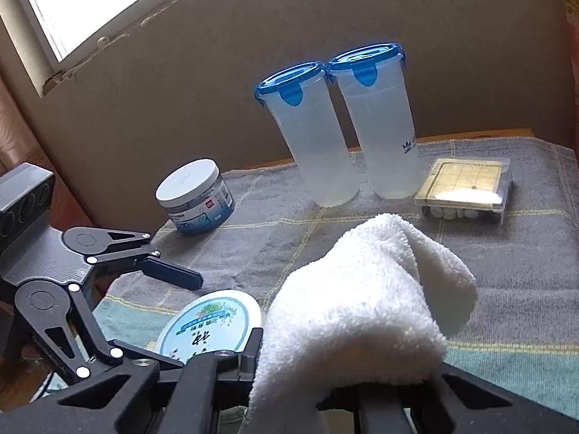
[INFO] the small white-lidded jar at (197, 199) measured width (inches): 3.7
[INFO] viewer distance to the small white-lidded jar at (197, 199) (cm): 49.8
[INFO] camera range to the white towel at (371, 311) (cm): 7.8
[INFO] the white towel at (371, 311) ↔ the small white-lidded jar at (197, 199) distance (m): 0.450
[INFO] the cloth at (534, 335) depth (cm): 21.7
